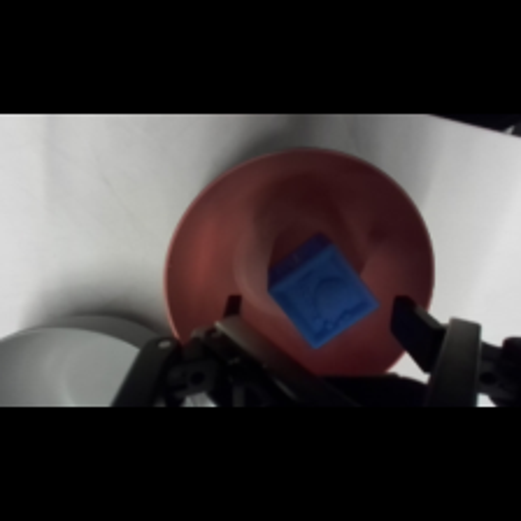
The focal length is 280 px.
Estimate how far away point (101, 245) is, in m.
0.228
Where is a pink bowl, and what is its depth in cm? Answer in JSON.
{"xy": [210, 250], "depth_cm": 21.6}
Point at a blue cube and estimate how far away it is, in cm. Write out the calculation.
Position in the image: (322, 291)
Edge pixels: (288, 315), (349, 268)
Size in pixels = sqrt((349 - 288)^2 + (315 - 268)^2) = 77 px
Physical size ≈ 5.0 cm
Depth = focal length * physical size / size in pixels = 280 * 5.0 / 77 = 18.2 cm
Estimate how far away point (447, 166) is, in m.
0.227
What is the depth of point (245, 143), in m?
0.215
